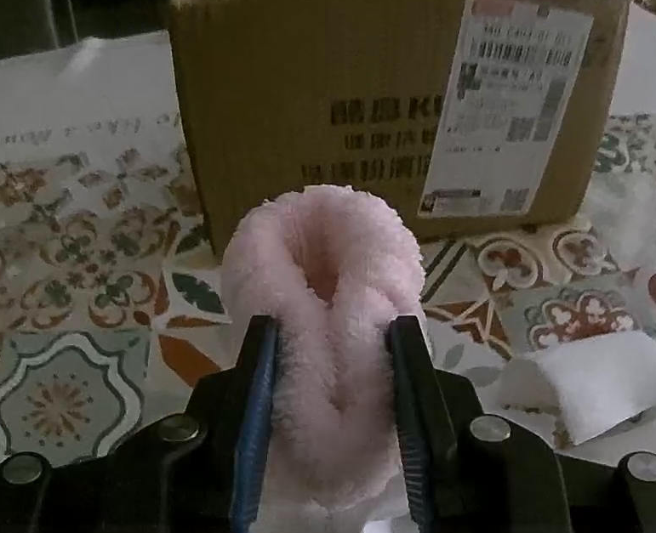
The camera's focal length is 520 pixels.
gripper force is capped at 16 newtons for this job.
Query: Is the spot at (x=623, y=253) further back in the scene than the point at (x=595, y=382)? Yes or no?
Result: yes
Query: What distance separates the spot at (x=292, y=100) from the camera? Report lengths in centimetres.
Result: 22.8 cm
Query: i need the depth for the point at (x=390, y=79)
Report lengths in centimetres.
Result: 22.8 cm
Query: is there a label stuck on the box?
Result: yes, there's a white label with printing and barcodes on the box.
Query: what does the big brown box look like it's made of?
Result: it looks like it's made of cardboard.
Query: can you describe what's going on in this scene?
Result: a gripper with dark jaws is around a fluffy pink item that looks like rolled or folded fabric. behind it there's a brown box with a white shipping label, and a white piece of something soft or papery lies off to the right. everything sits over a surface with a colorful floral tile pattern.
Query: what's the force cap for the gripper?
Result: it's capped at 16 newtons.
